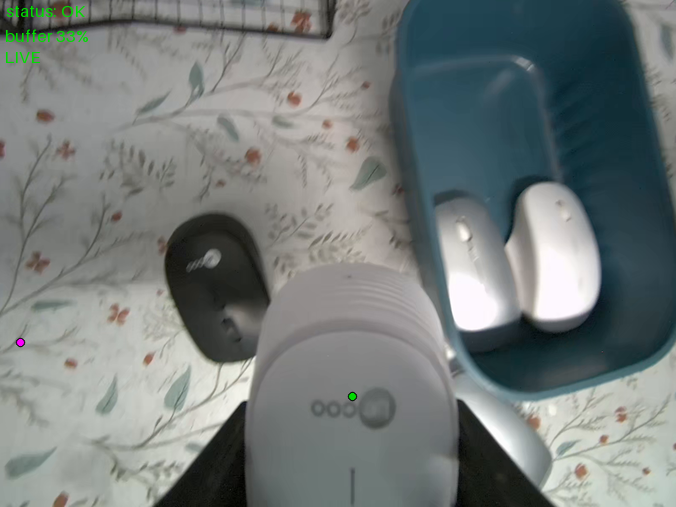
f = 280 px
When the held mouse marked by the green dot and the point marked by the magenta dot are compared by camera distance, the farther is the point marked by the magenta dot.
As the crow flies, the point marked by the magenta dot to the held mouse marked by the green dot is 25.6 centimetres.
